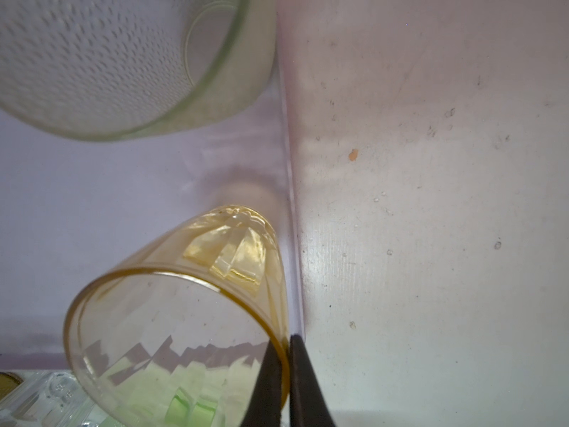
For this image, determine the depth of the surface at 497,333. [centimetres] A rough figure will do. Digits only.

20

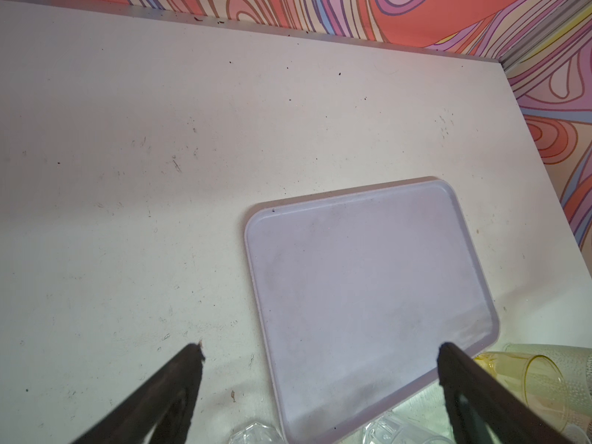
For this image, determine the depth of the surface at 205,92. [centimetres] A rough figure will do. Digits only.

35

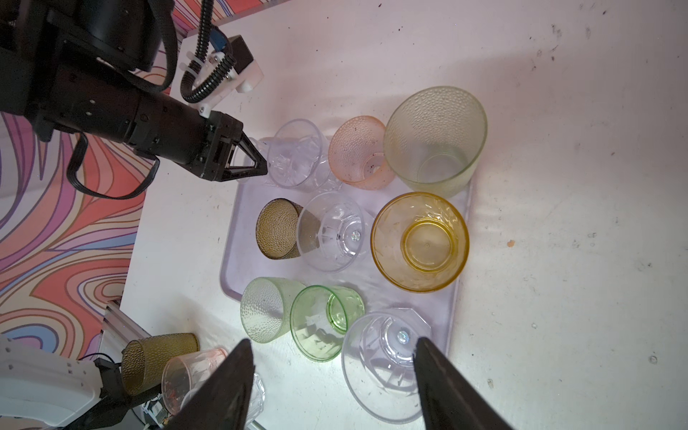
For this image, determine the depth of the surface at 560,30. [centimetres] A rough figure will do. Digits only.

26

